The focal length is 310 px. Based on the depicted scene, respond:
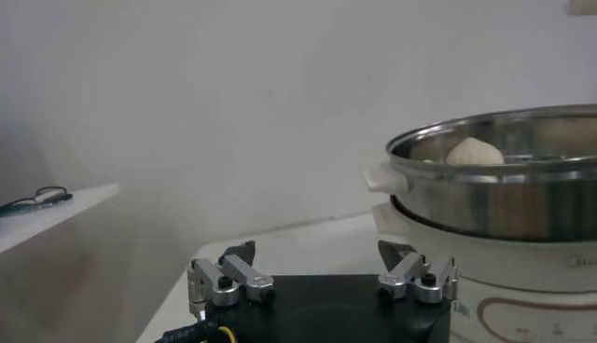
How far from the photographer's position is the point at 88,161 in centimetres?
73.5

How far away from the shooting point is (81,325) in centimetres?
86.4

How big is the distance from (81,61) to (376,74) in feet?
2.15

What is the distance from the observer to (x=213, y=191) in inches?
29.60

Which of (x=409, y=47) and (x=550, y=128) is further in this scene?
(x=409, y=47)

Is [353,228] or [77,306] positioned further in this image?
[77,306]

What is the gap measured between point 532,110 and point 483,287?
0.989 feet

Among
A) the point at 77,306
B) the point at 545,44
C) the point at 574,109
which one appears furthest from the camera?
the point at 77,306

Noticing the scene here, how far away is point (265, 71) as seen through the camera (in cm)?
67.6

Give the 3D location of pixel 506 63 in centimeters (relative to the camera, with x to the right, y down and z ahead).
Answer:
(44.8, -24.1, 66.0)

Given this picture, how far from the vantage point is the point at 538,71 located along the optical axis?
26.04 inches

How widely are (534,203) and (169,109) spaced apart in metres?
0.69

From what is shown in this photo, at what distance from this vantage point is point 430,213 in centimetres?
33.0

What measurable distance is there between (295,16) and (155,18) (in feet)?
0.98

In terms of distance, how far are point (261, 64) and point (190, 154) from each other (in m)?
0.27

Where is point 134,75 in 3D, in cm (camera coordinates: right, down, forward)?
(-37.3, -22.2, 68.0)

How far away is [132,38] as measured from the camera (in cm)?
66.0

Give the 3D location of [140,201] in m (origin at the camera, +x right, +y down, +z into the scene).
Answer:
(-0.403, 0.068, 0.762)

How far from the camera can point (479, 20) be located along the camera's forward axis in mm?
640

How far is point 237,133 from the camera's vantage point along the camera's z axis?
2.343 feet

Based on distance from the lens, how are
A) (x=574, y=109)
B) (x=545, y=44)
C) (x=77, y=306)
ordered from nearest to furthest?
(x=574, y=109) → (x=545, y=44) → (x=77, y=306)

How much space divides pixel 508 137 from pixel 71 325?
1161 millimetres

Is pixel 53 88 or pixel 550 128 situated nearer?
pixel 550 128
